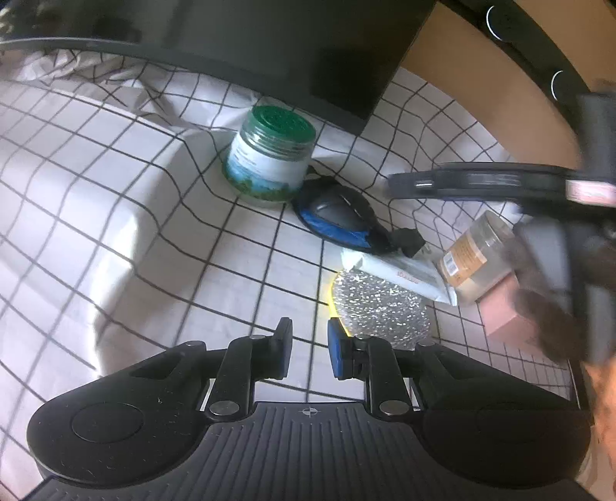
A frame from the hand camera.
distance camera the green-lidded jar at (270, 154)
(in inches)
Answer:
9 inches.
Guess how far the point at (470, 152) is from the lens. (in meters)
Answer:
0.37 meters.
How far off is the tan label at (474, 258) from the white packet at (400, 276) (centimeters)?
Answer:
10 centimeters.
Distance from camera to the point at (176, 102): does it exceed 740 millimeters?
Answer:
No.
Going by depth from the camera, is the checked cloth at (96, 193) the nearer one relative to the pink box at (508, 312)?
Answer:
Yes.
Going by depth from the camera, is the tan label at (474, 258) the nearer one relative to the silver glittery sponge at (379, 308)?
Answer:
No.
